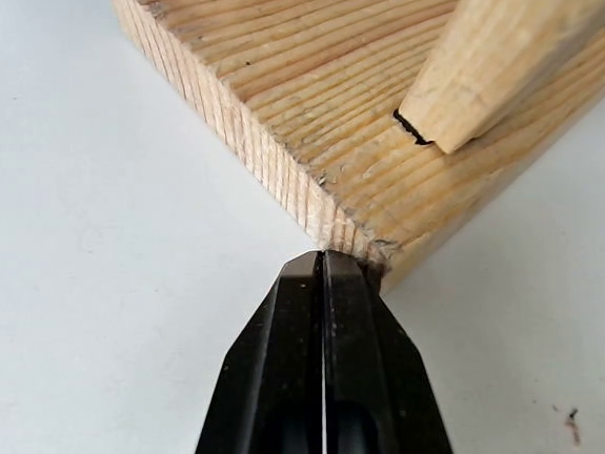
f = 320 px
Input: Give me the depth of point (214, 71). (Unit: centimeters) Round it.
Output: Its depth is about 11 cm.
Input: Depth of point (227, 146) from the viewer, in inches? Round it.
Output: 5 in, roughly.
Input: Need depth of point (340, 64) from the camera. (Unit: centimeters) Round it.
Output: 11 cm from the camera.
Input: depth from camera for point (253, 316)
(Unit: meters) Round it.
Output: About 0.07 m.
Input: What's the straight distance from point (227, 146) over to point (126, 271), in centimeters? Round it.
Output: My estimate is 6 cm.
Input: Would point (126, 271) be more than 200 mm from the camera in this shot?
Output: no
